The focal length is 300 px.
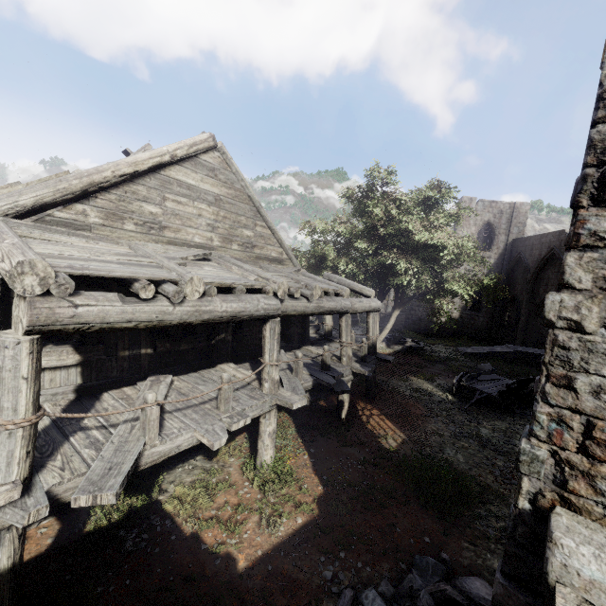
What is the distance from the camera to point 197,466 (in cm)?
759

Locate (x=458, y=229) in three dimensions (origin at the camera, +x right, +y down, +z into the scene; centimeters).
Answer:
(1513, -713, 2944)

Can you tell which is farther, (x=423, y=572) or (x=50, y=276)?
(x=423, y=572)

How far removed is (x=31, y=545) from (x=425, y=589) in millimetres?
6501

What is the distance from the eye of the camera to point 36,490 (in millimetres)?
3586

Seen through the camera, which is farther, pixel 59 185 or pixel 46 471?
pixel 59 185

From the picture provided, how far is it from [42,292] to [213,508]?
17.3 feet

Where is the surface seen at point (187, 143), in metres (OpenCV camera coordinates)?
(-2.81, -3.87, 7.35)

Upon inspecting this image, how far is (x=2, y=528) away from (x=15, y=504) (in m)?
0.30

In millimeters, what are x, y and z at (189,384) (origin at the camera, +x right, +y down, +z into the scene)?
(-2642, 1912, 7074)

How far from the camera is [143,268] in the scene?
17.0 ft

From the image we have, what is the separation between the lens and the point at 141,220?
689 centimetres

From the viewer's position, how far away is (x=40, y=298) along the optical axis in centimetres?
367

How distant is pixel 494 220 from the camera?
2911cm

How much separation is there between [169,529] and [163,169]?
7542 mm

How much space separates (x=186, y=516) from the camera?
597cm

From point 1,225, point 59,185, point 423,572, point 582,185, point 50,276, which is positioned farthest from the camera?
point 59,185

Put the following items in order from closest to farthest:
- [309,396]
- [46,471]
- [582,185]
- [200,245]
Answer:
1. [582,185]
2. [46,471]
3. [200,245]
4. [309,396]

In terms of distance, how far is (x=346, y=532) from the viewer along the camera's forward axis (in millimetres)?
5840

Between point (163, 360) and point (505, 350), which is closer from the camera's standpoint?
point (163, 360)

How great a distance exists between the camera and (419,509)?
6.72 metres

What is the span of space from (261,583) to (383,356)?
9082mm

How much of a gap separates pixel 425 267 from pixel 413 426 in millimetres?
9053
